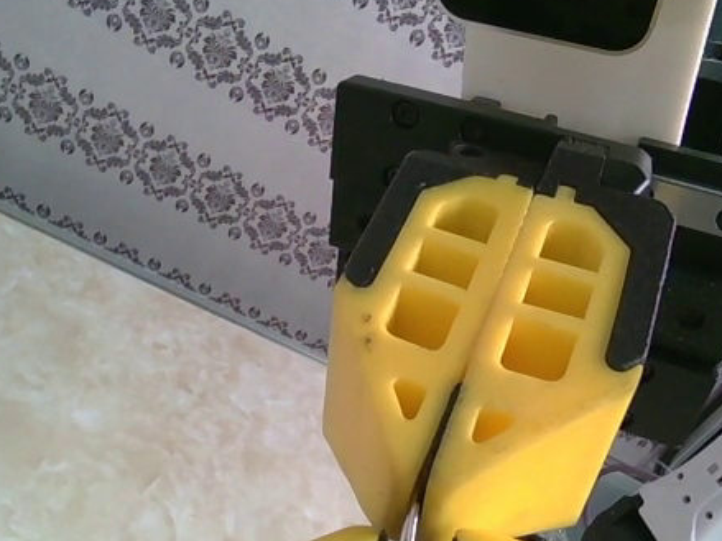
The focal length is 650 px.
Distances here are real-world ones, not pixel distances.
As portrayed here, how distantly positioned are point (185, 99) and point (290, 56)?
0.11m

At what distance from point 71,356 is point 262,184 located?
0.854 feet

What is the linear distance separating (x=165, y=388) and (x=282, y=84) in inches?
11.91

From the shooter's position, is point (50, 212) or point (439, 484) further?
point (50, 212)

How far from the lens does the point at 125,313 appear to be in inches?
22.88

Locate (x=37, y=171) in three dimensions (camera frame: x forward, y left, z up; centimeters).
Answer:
(68.3, 32.3, 9.8)

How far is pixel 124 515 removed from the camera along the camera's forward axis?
41.9 cm

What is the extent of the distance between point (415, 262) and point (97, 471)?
15.72 inches

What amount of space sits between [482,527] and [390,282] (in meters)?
0.04

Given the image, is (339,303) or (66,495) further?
(66,495)

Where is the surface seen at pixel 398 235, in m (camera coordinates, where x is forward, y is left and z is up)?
(0.113, -0.007, 0.006)

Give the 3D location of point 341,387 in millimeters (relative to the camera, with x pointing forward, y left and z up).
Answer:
(106, 3, -19)

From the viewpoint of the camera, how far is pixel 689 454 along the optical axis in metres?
0.77

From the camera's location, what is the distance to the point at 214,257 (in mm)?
721

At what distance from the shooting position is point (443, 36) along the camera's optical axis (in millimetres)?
610

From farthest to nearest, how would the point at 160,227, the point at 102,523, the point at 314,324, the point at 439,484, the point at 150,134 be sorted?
the point at 314,324 > the point at 160,227 > the point at 150,134 > the point at 102,523 > the point at 439,484

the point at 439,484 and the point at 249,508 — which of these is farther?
the point at 249,508

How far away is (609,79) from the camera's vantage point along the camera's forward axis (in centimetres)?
13.3

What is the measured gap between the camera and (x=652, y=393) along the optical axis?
148 millimetres

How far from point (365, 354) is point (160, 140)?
0.62 m

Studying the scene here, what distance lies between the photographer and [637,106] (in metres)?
0.14

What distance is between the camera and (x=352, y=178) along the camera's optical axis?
6.21 inches

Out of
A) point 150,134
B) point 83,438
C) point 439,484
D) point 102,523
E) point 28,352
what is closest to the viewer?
point 439,484
